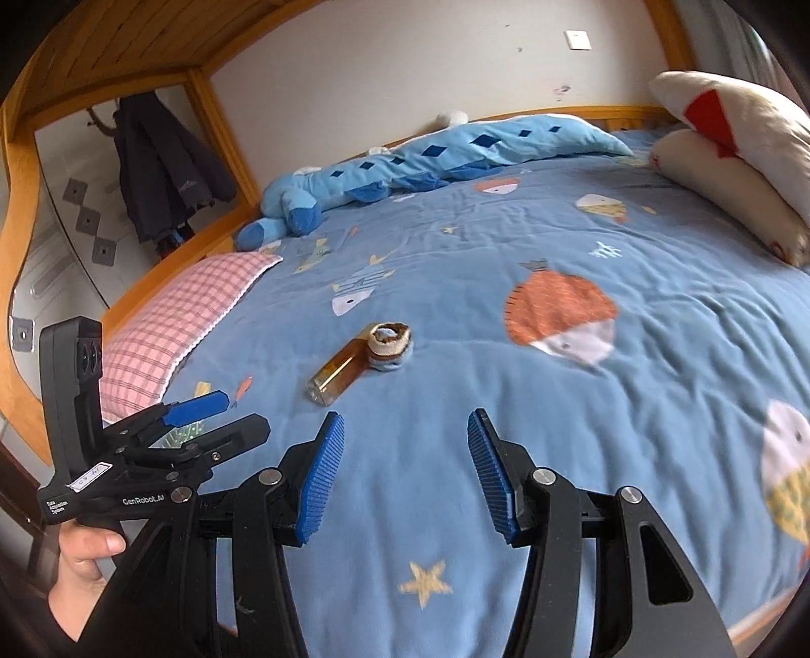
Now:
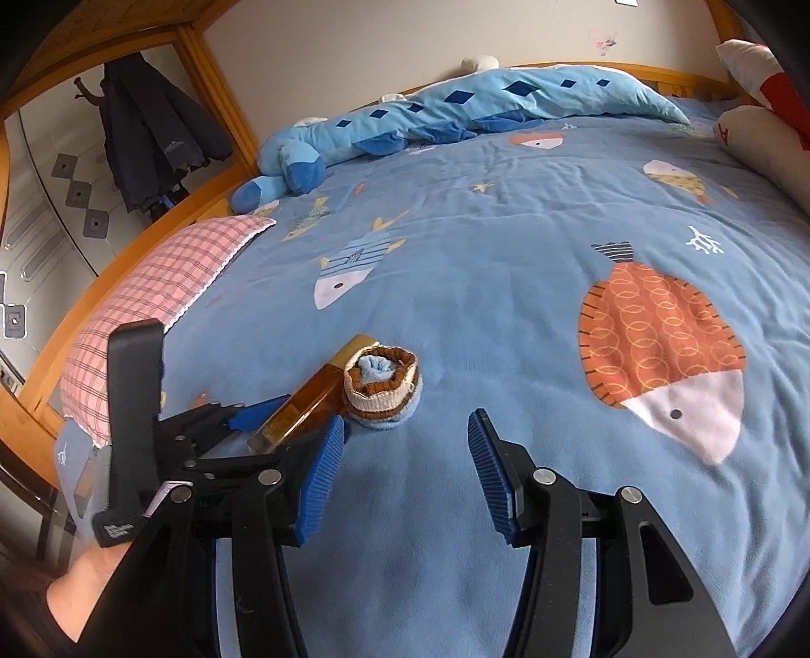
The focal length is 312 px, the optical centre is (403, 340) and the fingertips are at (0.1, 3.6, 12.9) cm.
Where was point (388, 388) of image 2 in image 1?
[395, 339]
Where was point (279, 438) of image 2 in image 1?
[323, 383]
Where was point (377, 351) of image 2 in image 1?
[386, 326]
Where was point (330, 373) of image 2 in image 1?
[357, 342]
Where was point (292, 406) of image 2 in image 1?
[331, 364]
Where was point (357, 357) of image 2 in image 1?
[375, 328]
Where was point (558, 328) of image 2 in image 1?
[492, 311]
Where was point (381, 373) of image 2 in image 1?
[391, 334]
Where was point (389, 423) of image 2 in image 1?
[394, 366]
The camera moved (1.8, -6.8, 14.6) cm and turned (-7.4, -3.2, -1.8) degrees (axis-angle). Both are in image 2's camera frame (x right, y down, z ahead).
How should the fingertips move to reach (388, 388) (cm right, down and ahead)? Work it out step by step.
In image 1: (395, 339)
Lens distortion: small
With the camera's turn undone = (395, 339) rotated by (7.4, 3.2, 1.8) degrees = (413, 298)
Disparity in y = 298 − 388 = -90 px
Pixels from centre = 298 − 340 = -42 px
Depth = (focal length × move down − pixels from centre × move ahead) ÷ disparity = (312 × (-6.8) − (-42) × 14.6) ÷ (-90) = (-2121.6 − (-613.2)) ÷ (-90) = -1508.4 ÷ (-90) = 16.8 cm
Right of the camera = (x − centre x) × depth ÷ focal length = (388 − 403) × 16.8 ÷ 312 = -0.8 cm
Down from the camera = (y − centre y) × depth ÷ focal length = (388 − 340) × 16.8 ÷ 312 = 2.6 cm
From the fingertips = (right, down, depth) − fingertips = (-0.8, 2.6, 16.8) − (0.1, 3.6, 12.9) = (-0.9, -1.0, 3.9) cm
Is that point where the fingertips would close? no
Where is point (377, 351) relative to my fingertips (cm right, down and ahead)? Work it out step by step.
In image 1: (386, 326)
Lens distortion: small
With the camera's turn undone = (386, 326) rotated by (7.4, 3.2, 1.8) degrees = (404, 285)
Disparity in y = 285 − 351 = -66 px
Pixels from centre = 285 − 340 = -55 px
Depth = (focal length × move down − pixels from centre × move ahead) ÷ disparity = (312 × (-6.8) − (-55) × 14.6) ÷ (-66) = (-2121.6 − (-803)) ÷ (-66) = -1318.6 ÷ (-66) = 20.0 cm
Right of the camera = (x − centre x) × depth ÷ focal length = (377 − 403) × 20.0 ÷ 312 = -1.7 cm
Down from the camera = (y − centre y) × depth ÷ focal length = (351 − 340) × 20.0 ÷ 312 = 0.7 cm
From the fingertips = (right, down, depth) − fingertips = (-1.7, 0.7, 20.0) − (0.1, 3.6, 12.9) = (-1.8, -2.9, 7.1) cm
Is that point where the fingertips would close? no
